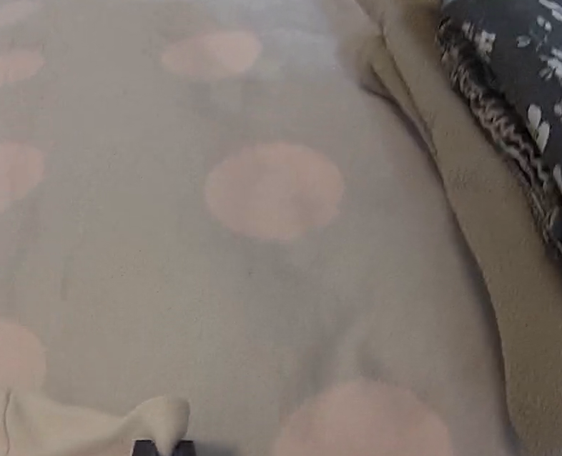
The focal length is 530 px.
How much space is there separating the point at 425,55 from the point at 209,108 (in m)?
0.144

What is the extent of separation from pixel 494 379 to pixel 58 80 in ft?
1.208

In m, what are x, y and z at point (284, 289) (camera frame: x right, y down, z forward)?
(0.002, 0.028, 0.248)

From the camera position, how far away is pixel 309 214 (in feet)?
0.907

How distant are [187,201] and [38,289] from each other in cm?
9.3

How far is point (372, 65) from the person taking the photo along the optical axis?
324 millimetres

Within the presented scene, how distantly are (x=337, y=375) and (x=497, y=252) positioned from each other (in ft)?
0.275

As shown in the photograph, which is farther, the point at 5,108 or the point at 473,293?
the point at 5,108

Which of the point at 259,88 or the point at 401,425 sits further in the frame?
the point at 259,88

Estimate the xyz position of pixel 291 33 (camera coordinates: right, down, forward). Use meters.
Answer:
(0.013, -0.151, 0.400)

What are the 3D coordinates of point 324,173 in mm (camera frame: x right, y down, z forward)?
(24, -30, 296)

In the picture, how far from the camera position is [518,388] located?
0.171 meters

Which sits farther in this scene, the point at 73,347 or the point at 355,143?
the point at 355,143

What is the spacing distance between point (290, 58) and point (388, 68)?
94mm

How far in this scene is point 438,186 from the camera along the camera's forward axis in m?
0.287

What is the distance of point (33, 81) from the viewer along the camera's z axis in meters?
0.396

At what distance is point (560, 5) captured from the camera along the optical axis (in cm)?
22.5

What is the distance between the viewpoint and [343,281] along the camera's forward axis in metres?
0.249

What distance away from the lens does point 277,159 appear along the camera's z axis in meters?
0.306

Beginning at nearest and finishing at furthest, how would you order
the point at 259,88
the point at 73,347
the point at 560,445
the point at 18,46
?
the point at 560,445
the point at 73,347
the point at 259,88
the point at 18,46

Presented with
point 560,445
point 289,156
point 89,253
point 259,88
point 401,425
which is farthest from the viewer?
point 259,88

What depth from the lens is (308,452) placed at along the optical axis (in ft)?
0.643

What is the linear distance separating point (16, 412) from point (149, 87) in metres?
0.246
